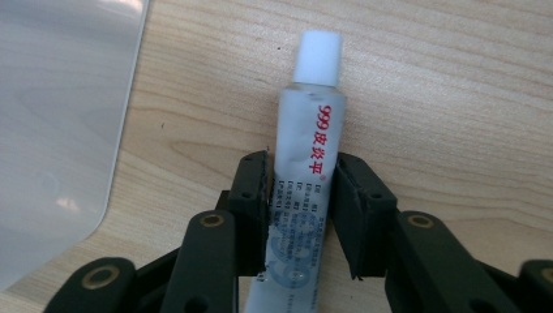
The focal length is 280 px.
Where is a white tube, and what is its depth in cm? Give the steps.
Pixel: (312, 106)
Edge pixels: (274, 170), (332, 178)
Apparent size = √((332 - 274)² + (178 - 170)²) = 59 px
Actual size ≈ 1.7 cm
Distance = focal length × actual size / apparent size = 280 × 1.7 / 59 = 8.1 cm
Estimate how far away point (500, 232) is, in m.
0.106
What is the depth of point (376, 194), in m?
0.070
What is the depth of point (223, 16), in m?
0.104
